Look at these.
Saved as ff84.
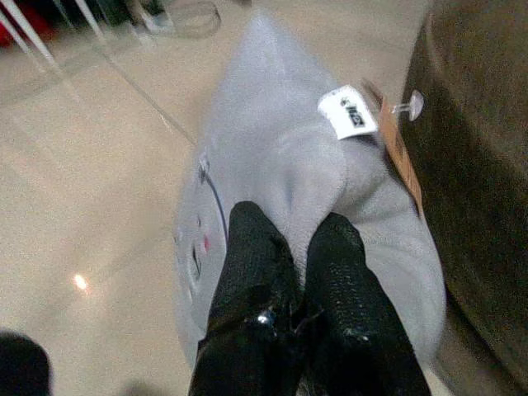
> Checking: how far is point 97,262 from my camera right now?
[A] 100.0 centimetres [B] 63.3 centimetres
[B]
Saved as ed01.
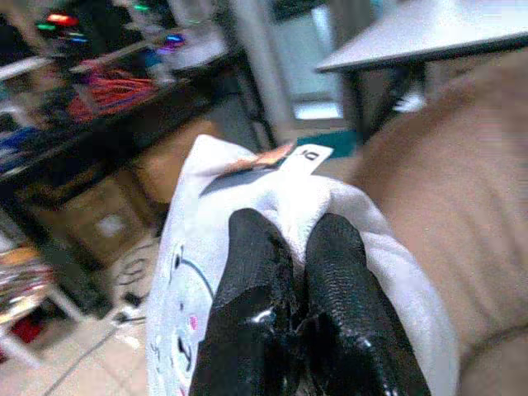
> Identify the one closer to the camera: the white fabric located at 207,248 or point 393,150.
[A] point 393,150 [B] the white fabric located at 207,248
[B]
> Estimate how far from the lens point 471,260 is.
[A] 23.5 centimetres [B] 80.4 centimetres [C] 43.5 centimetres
[C]
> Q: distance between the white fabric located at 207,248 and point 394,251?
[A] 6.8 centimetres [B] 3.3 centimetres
[A]
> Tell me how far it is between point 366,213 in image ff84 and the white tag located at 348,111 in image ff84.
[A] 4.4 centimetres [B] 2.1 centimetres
[A]
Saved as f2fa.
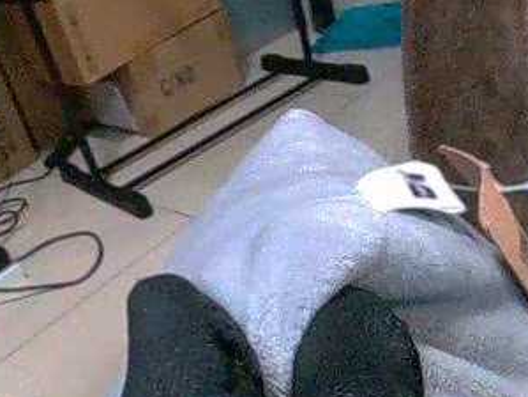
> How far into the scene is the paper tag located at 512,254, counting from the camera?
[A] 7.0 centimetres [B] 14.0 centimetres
[B]
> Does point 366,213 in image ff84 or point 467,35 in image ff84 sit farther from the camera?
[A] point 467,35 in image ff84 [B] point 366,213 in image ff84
[A]
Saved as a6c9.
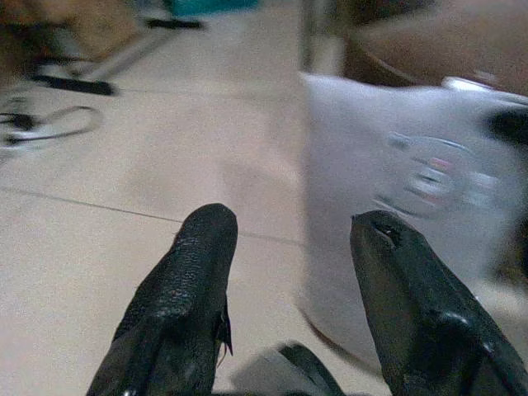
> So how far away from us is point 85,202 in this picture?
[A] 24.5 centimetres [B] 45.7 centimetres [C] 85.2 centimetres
[C]
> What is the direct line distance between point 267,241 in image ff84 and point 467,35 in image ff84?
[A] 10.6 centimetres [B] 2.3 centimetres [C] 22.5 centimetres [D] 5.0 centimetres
[C]
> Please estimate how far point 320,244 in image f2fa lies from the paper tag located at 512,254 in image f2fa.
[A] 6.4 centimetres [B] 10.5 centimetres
[A]
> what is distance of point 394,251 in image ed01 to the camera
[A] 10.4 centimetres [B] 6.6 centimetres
[A]
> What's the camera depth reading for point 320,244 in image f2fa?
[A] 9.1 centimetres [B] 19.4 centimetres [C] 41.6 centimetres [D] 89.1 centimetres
[A]
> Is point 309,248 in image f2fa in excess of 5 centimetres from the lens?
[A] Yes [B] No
[A]
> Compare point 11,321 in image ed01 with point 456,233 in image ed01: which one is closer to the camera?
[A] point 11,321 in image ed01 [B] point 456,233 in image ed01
[B]
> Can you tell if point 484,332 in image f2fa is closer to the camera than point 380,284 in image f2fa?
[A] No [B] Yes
[A]
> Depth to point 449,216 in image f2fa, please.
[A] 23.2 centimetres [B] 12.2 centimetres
[B]
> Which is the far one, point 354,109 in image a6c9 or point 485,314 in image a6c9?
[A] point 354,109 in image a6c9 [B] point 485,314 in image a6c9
[A]
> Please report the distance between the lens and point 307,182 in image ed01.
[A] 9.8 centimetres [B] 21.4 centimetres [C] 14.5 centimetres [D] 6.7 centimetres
[A]
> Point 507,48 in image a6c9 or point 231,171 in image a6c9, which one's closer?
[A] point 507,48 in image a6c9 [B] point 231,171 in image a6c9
[A]
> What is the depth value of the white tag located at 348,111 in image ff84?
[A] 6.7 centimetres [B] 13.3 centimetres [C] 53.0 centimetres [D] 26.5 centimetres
[B]
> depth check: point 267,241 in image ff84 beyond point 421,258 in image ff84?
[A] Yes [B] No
[B]
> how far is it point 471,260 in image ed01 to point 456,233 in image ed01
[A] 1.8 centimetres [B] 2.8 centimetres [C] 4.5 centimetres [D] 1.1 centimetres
[C]
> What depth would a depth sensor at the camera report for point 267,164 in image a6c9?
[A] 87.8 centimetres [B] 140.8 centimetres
[A]
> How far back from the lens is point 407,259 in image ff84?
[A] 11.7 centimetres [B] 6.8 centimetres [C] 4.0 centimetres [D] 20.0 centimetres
[A]
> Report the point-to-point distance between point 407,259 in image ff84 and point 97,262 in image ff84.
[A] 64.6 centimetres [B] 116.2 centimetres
[A]
